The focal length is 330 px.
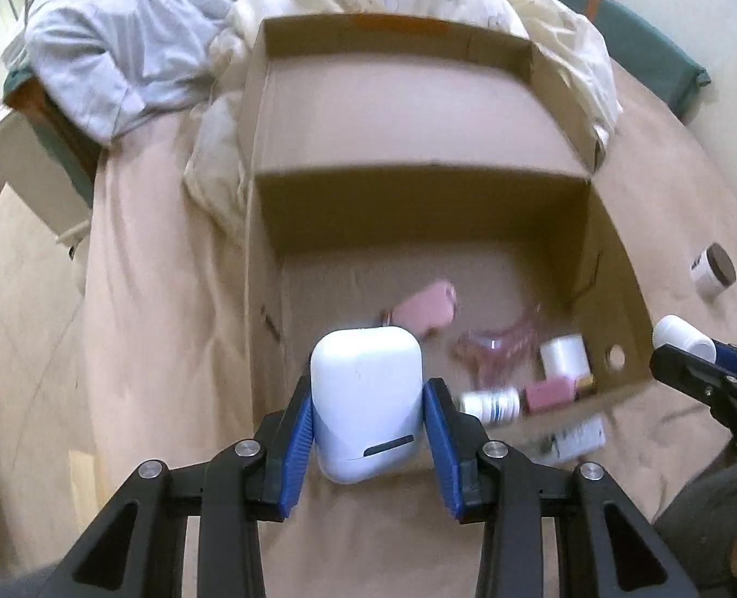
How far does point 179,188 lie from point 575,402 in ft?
1.450

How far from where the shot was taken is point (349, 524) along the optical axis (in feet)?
0.681

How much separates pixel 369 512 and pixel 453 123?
308mm

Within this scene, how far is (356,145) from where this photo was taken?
214 millimetres

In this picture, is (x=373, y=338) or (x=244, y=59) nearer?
(x=373, y=338)

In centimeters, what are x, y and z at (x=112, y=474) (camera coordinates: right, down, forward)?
(-22.7, 15.6, 19.9)

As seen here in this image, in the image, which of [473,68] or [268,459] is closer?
[268,459]

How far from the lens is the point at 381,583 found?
187 mm

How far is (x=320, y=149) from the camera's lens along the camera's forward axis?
0.688 ft

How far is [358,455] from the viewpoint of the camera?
10.0cm

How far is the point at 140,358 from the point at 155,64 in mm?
439

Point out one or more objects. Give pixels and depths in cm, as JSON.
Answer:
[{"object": "open cardboard box", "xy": [412, 141], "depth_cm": 22.1}, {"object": "white earbud case", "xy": [365, 390], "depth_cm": 10.3}, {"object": "small white bottle", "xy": [492, 403], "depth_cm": 23.0}, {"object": "white roll", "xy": [564, 355], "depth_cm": 25.1}]

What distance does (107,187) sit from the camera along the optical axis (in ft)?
1.003

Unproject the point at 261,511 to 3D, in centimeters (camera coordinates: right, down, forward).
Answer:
(-2.5, 5.0, 6.4)

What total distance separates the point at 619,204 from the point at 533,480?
45.6cm

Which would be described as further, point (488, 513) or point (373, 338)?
point (373, 338)

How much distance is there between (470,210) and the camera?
26.6 centimetres

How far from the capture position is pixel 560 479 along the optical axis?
0.217 ft
